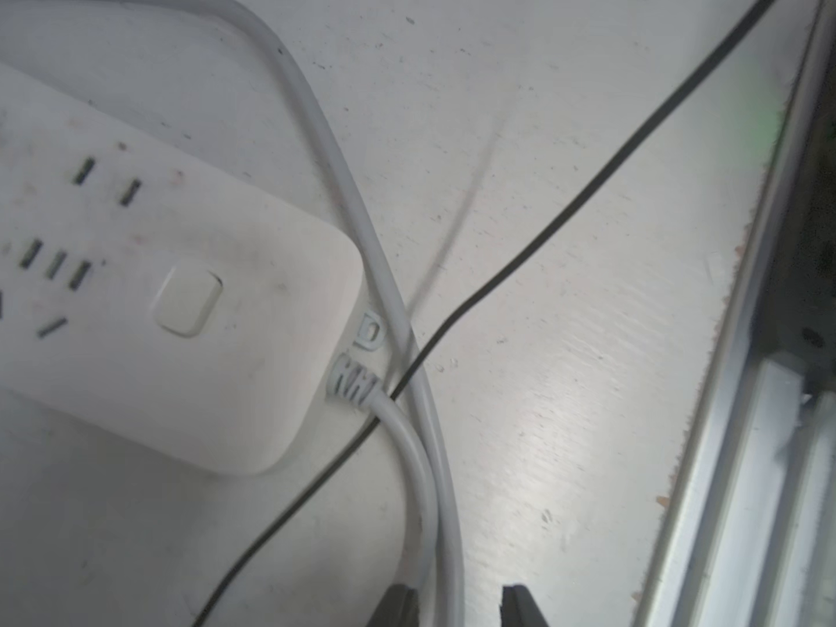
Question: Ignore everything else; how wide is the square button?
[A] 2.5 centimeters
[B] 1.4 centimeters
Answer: [B]

